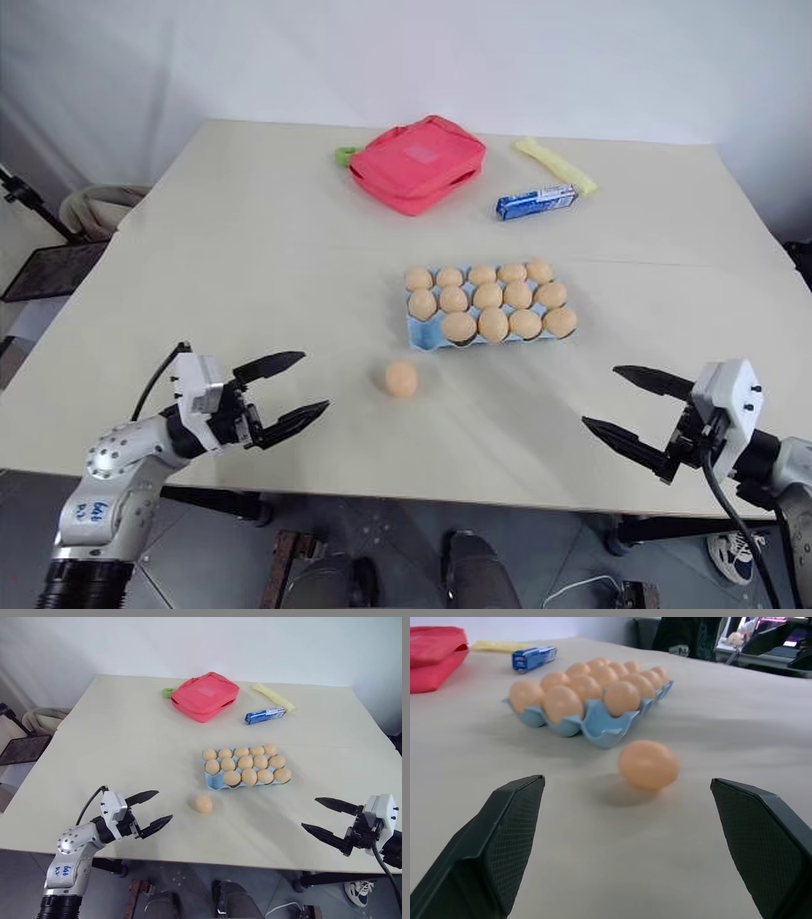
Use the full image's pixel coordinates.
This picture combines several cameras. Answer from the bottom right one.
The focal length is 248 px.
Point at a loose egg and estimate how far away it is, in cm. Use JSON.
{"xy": [648, 764], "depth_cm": 19.2}
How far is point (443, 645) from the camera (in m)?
0.392
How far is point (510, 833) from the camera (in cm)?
6.8
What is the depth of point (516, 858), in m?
0.072
